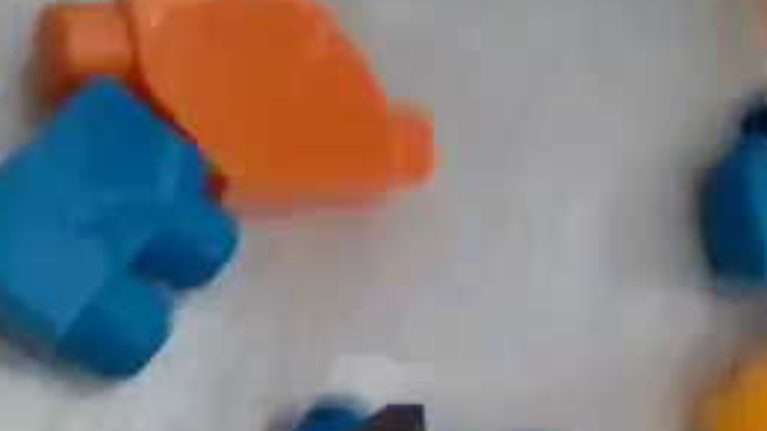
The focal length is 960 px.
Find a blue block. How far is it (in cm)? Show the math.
Location: (89, 225)
Edge pixels: (0, 336), (189, 146)
Size in pixels = √((189 - 0)² + (336 - 146)²) = 268 px
True size ≈ 6.9 cm
Depth = focal length · true size / size in pixels = 960 · 6.9 / 268 = 24.7 cm
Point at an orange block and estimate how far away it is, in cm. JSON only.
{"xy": [249, 78], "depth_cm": 28.0}
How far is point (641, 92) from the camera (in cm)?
43.2
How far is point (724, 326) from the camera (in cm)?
42.5
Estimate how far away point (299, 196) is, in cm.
28.4
